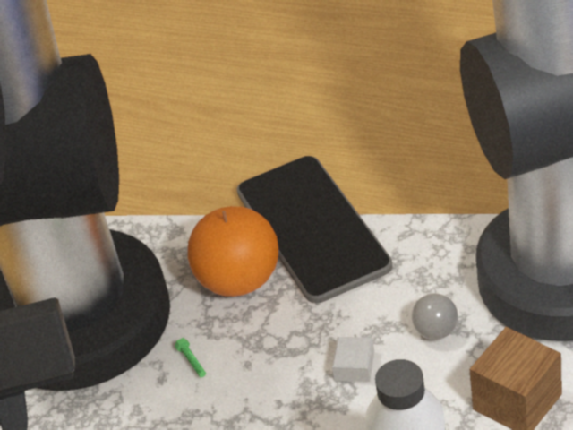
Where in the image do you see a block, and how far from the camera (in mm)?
(516, 381), 1028 mm

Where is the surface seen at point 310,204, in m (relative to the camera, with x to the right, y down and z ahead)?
(0.019, -0.008, 1.231)

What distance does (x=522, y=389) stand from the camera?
102.2 centimetres

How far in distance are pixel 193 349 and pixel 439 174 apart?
0.26 metres

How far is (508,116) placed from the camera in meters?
0.96

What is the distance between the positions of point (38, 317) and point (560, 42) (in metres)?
0.37

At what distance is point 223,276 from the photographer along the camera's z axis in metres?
1.14

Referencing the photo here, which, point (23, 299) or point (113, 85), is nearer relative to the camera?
point (23, 299)

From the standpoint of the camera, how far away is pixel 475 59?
99.5cm

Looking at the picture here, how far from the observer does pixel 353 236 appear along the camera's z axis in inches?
47.18

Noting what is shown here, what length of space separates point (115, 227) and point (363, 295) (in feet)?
0.74

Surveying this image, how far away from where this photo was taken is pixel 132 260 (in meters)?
1.18

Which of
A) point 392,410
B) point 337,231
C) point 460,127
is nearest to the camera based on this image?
point 392,410

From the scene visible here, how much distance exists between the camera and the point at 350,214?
3.991 ft

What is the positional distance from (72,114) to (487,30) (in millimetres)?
504

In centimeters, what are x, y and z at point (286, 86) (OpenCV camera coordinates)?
(0.0, -11.4, 135.9)

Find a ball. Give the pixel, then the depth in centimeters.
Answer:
[434, 316], 109.9 centimeters

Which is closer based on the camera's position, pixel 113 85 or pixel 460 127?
pixel 460 127

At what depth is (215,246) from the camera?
1.14 m
